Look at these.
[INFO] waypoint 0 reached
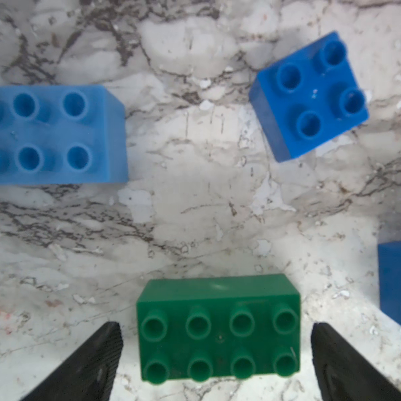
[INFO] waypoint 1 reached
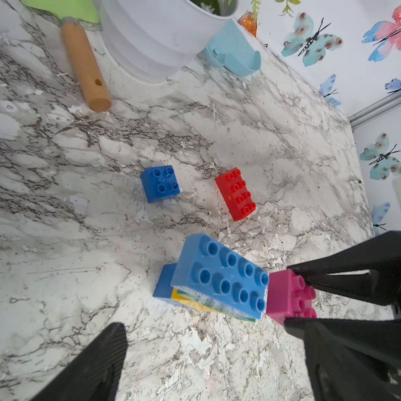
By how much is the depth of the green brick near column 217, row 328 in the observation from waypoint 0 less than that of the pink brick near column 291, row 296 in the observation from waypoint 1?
5.4 cm
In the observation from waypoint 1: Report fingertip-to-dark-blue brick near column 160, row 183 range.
16.8 cm
